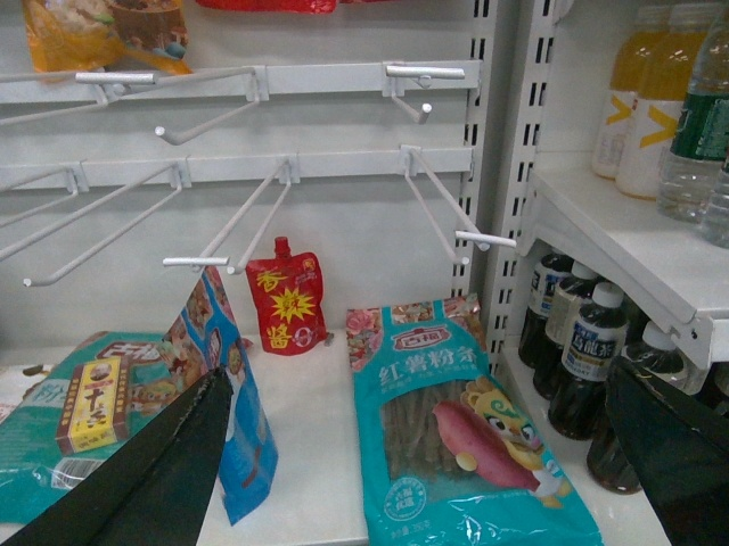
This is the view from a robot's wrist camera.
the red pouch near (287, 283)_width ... 9.3 cm.
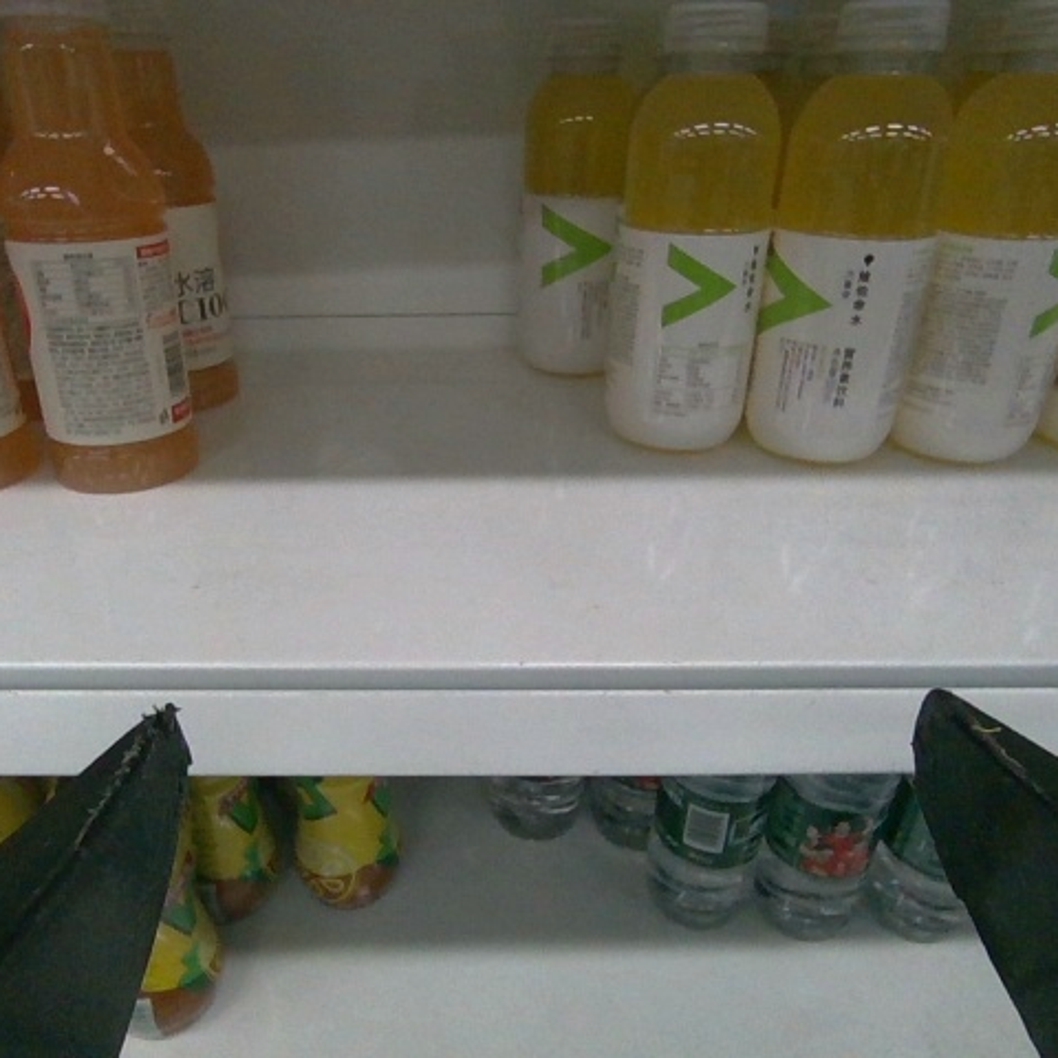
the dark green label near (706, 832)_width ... 5.8 cm.
